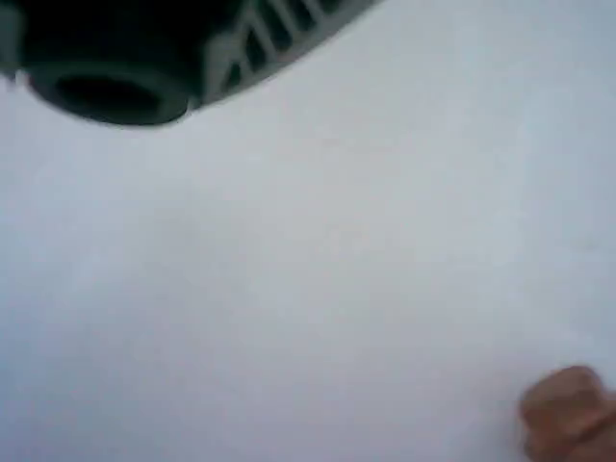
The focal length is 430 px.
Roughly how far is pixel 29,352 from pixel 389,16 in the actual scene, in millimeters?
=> ~214 millimeters
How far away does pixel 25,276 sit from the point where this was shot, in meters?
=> ~0.192 meters
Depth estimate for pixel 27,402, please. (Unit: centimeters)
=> ~20.4 centimeters
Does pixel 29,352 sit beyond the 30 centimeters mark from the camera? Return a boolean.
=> False
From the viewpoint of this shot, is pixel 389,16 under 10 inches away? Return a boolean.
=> True
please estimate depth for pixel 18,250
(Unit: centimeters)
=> ~18.9 centimeters
